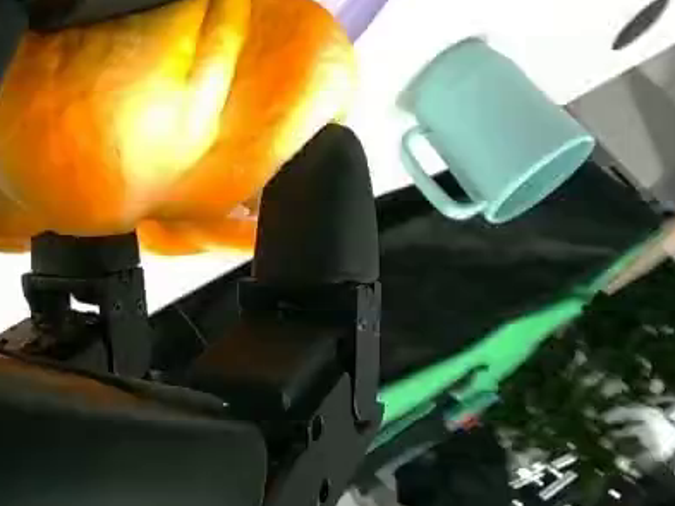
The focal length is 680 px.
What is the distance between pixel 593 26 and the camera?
1.737 feet

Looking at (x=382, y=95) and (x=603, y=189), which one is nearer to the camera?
(x=382, y=95)

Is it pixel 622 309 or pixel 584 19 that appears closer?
pixel 584 19

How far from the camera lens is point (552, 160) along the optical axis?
41.6 cm

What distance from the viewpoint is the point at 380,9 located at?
0.293 meters

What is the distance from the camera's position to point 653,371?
3696mm

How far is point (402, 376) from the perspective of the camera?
85.3 centimetres

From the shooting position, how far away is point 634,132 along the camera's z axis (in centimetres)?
188.3

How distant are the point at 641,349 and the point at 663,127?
2195 mm

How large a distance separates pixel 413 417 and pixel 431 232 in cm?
38.5

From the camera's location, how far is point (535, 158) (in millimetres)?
388

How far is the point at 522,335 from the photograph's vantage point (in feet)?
3.500

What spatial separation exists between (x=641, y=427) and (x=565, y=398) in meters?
0.419

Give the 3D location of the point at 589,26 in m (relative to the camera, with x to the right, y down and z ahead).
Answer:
(0.189, -0.171, 0.525)

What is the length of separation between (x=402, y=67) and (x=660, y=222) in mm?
759

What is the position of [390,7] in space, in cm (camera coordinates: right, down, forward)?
(2.6, -12.4, 34.4)

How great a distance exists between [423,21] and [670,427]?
413.3 centimetres

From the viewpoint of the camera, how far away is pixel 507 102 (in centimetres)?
40.6

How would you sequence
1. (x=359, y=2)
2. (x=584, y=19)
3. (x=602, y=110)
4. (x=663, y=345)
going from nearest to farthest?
(x=359, y=2) → (x=584, y=19) → (x=602, y=110) → (x=663, y=345)

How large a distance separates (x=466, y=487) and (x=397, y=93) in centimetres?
299.3

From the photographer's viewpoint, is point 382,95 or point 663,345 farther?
point 663,345

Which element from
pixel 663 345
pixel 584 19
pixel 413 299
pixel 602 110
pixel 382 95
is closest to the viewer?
pixel 382 95

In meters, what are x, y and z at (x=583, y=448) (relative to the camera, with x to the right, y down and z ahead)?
(1.396, 1.124, 3.949)
